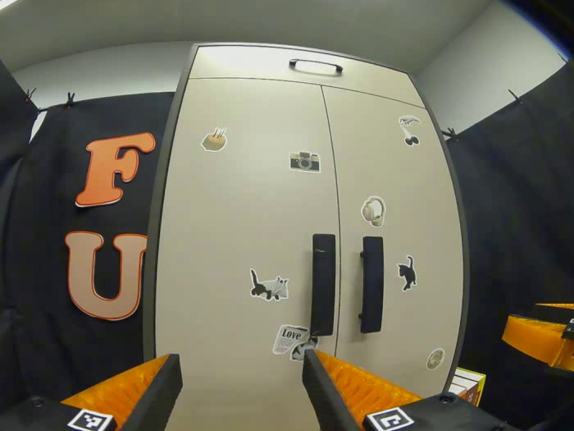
How far from the camera would you say the handle seen at (315, 66) is?
Answer: It's about 478 mm away.
Checking: how far is the surface at (146, 174) from my camera right now?
Answer: Somewhere near 797 mm.
Judging from the image, how far is the surface at (146, 174) from the pale shoe cabinet seen at (243, 265)?
Answer: Roughly 670 mm in a straight line.
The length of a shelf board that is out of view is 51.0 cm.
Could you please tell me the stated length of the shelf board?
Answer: 51.0 cm
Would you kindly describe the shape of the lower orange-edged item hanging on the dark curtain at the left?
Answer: It is shaped like the letter U.
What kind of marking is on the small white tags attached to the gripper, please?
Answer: Black-and-white square marker patterns
Determine whether the surface at (74, 339) or the pale shoe cabinet seen at (243, 265) is closer to the camera.
Answer: the pale shoe cabinet seen at (243, 265)
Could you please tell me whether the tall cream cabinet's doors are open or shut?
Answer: The cabinet's doors are shut.
